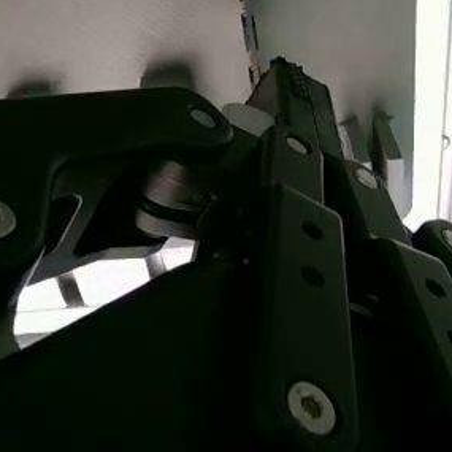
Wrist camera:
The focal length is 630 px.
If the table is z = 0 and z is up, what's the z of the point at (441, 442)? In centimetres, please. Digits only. 14.7
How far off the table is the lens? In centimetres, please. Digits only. 18.8
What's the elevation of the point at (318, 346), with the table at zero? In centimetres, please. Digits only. 13.9
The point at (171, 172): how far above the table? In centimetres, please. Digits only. 9.9
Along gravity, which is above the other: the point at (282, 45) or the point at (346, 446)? point at (346, 446)
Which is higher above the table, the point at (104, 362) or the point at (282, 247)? point at (104, 362)
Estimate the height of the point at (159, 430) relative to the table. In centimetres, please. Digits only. 15.0
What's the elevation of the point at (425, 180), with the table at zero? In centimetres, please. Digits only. 0.0
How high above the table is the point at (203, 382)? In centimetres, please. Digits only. 14.3
